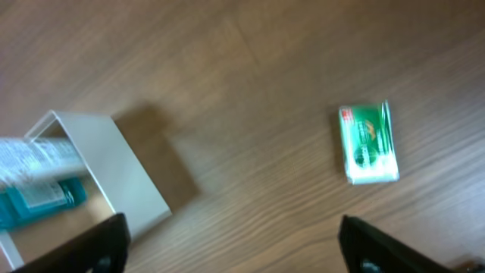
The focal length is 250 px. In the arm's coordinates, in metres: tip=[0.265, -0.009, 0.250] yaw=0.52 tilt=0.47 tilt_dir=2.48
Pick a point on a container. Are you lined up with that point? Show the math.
Container: pixel (121, 171)
Where the gripper would land: (276, 161)
Offset right in the image ≈ -0.214 m
Offset up in the image ≈ -0.013 m
Image right, in the arm's axes = (cos(yaw), sin(yaw)) = (cos(0.52), sin(0.52)) = (0.868, 0.497)
Image up, in the arm's axes = (-sin(yaw), cos(yaw)) = (-0.497, 0.868)
Move = offset right × image right + offset up × image up = -0.214 × (0.868, 0.497) + (-0.013) × (-0.497, 0.868) = (-0.179, -0.118) m
Goal = tip + move = (0.265, -0.009) + (-0.179, -0.118) = (0.086, -0.127) m
Length of the move = √((-0.179)² + (-0.118)²) = 0.214 m
Lined up (within 0.02 m)? 0.214 ≥ 0.02, so no
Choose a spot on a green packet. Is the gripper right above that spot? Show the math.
Green packet: pixel (368, 144)
Where the gripper would land: (276, 161)
Offset right in the image ≈ 0.113 m
Offset up in the image ≈ 0.026 m
Image right, in the arm's axes = (cos(yaw), sin(yaw)) = (cos(0.52), sin(0.52)) = (0.868, 0.497)
Image up, in the arm's axes = (-sin(yaw), cos(yaw)) = (-0.497, 0.868)
Move = offset right × image right + offset up × image up = 0.113 × (0.868, 0.497) + 0.026 × (-0.497, 0.868) = (0.085, 0.079) m
Goal = tip + move = (0.265, -0.009) + (0.085, 0.079) = (0.350, 0.070) m
Length of the move = √(0.085² + 0.079²) = 0.116 m
Lined up (within 0.02 m)? 0.116 ≥ 0.02, so no
